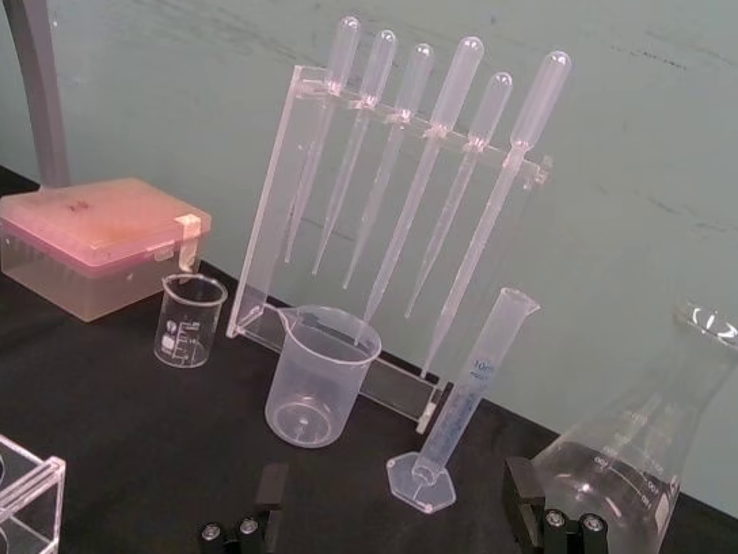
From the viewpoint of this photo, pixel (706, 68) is 20 inches away.
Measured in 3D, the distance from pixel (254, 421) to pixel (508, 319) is 6 inches.
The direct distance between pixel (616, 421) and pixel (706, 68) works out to 16 inches.
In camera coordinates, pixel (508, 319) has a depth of 10 inches.
